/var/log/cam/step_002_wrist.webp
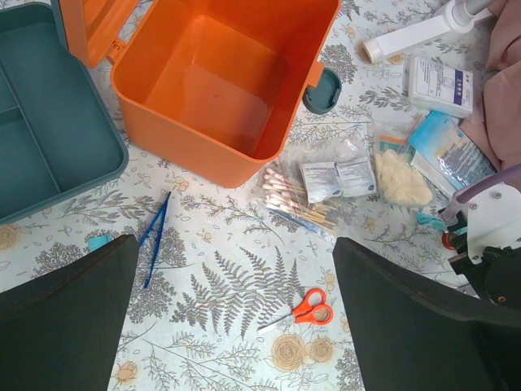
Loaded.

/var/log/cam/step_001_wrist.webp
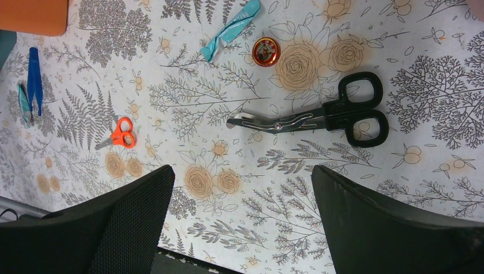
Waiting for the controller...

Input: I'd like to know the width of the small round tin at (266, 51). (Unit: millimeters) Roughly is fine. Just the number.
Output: 26
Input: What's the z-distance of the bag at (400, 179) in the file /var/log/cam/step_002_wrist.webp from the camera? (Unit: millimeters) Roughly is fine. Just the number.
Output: 462
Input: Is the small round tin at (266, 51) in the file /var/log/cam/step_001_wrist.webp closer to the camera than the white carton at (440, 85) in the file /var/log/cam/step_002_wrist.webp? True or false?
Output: True
